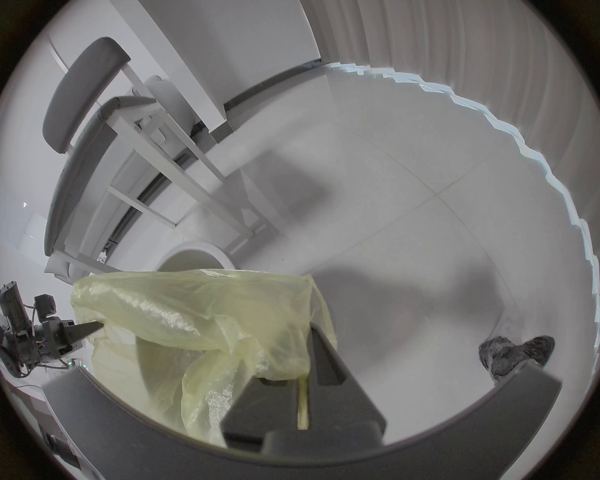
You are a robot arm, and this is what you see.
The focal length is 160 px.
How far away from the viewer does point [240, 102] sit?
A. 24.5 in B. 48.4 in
B. 48.4 in
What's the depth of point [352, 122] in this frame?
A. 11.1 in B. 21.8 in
B. 21.8 in
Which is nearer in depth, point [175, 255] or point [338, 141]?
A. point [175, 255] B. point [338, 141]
A. point [175, 255]
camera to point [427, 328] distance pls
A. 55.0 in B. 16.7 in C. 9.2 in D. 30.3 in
C. 9.2 in
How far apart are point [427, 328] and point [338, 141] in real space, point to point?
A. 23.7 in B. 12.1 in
A. 23.7 in
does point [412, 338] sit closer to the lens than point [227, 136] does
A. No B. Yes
B. Yes
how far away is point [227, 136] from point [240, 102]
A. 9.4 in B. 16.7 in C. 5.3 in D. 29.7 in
D. 29.7 in
